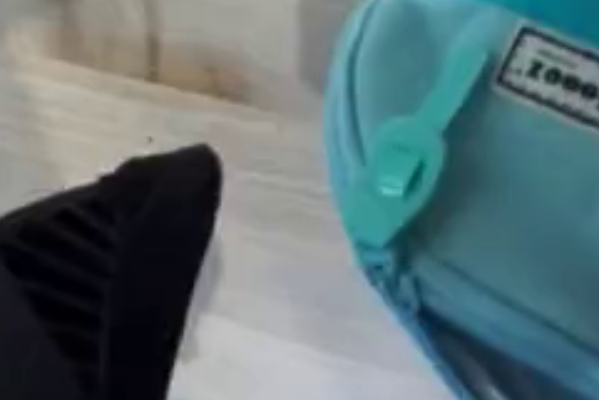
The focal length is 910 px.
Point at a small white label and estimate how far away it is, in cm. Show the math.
Position in the image: (565, 78)
Edges: (557, 112), (582, 47)
Apparent span = √((582 − 557)² + (112 − 47)²) = 70 px
Physical span ≈ 1.7 cm
Depth = focal length × physical span ÷ apparent span = 910 × 1.7 ÷ 70 = 22.1 cm
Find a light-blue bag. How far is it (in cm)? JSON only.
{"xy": [510, 70], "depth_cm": 21.1}
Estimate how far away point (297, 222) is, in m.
0.32
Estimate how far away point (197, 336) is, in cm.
35.2
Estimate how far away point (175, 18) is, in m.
0.30
